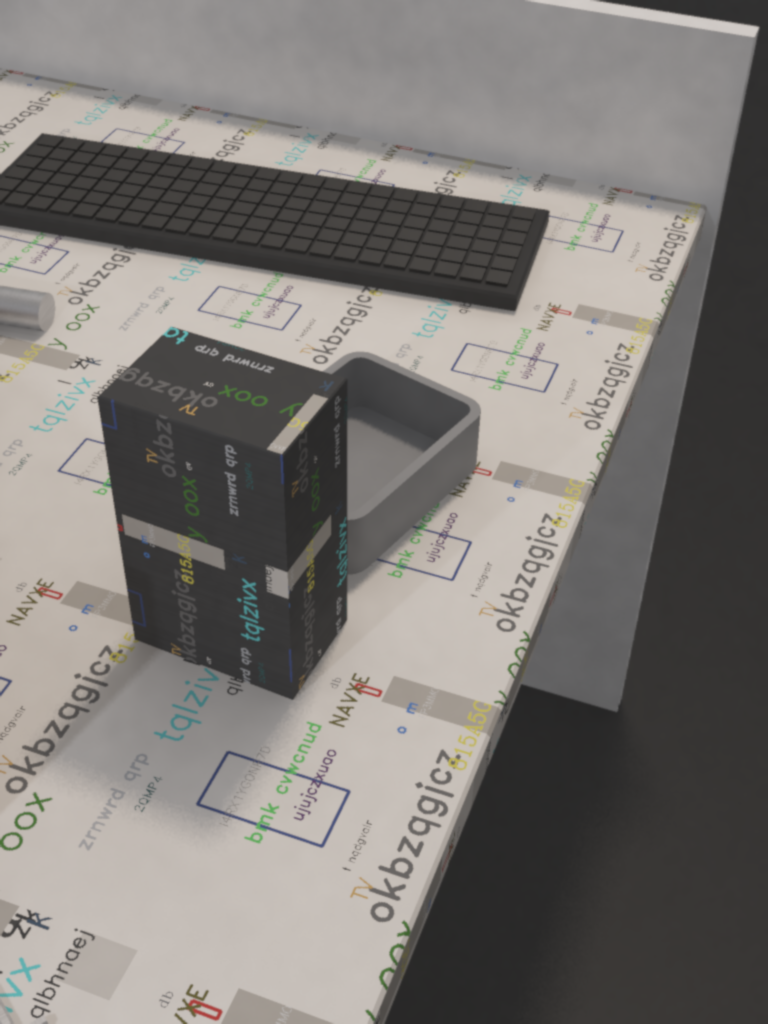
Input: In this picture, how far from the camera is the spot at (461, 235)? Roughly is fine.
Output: about 1.03 m
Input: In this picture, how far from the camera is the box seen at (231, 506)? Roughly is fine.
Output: about 0.63 m
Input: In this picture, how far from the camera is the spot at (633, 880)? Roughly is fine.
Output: about 1.36 m
